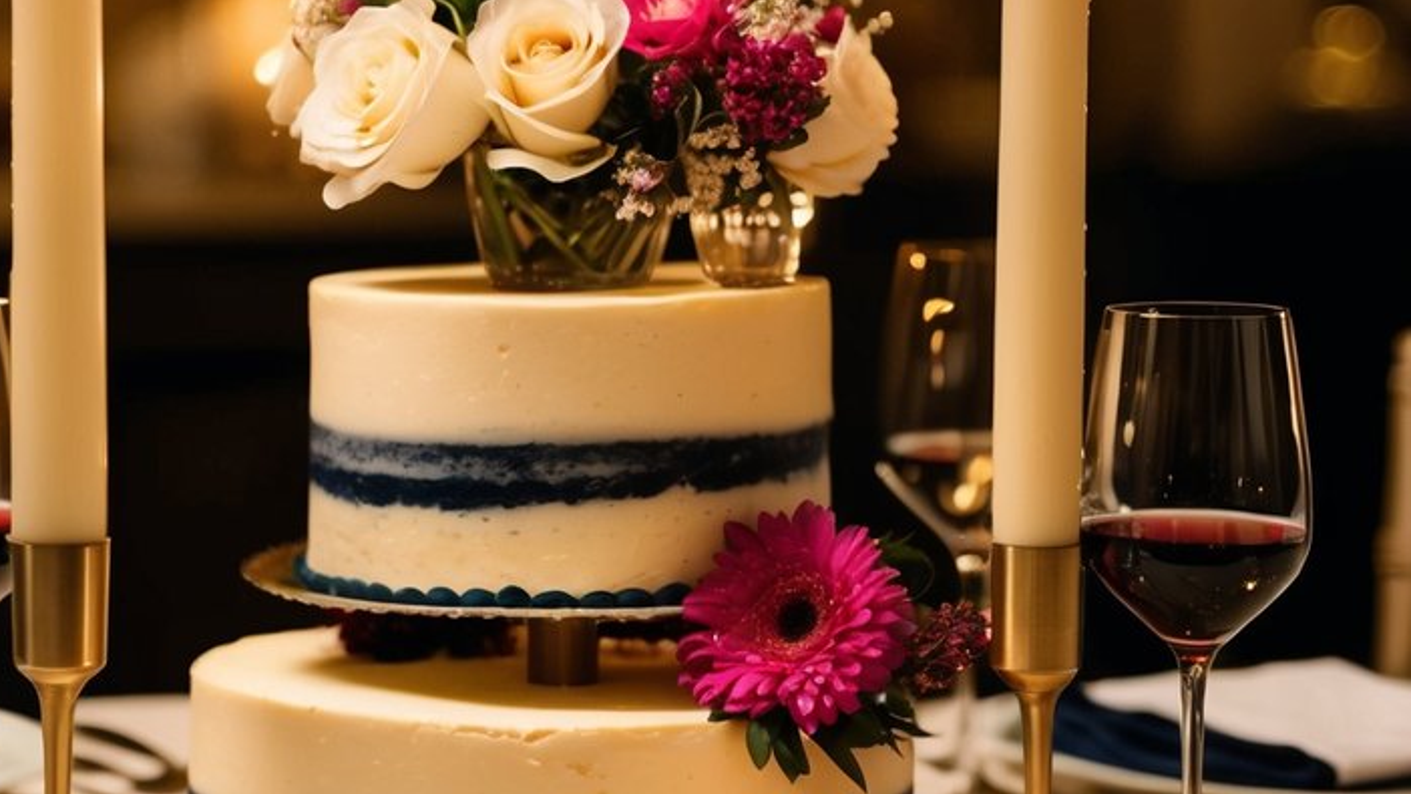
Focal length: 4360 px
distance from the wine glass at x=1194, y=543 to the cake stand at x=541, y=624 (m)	0.23
